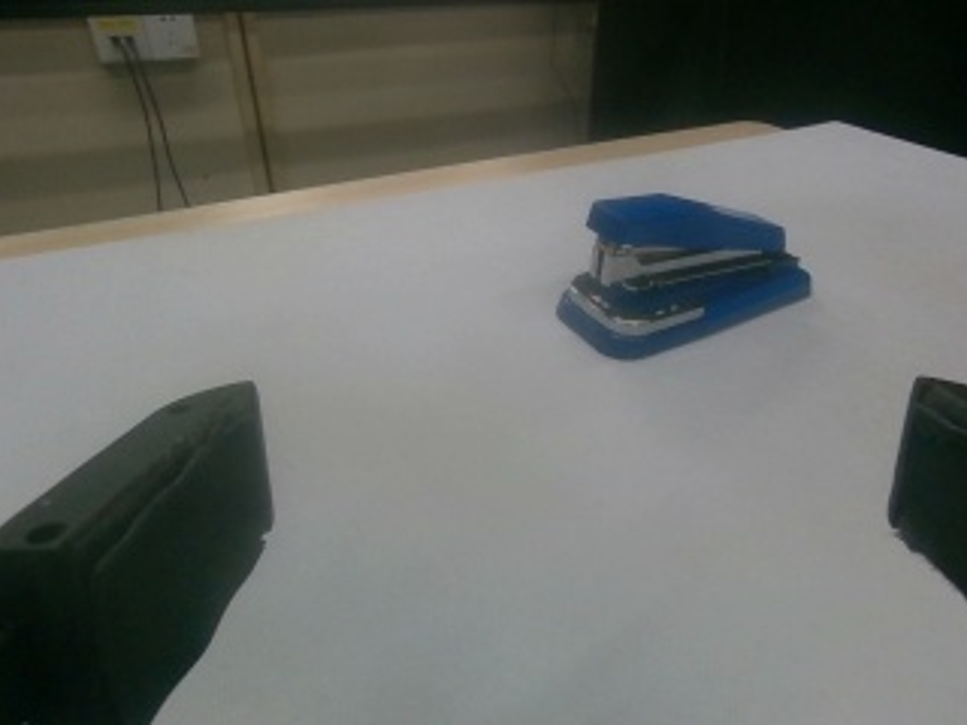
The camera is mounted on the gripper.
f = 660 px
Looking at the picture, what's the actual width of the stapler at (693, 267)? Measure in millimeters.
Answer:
67 millimeters
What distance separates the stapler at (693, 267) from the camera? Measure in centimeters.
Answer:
31.2 centimeters
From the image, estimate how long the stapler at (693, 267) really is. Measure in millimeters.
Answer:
116 millimeters
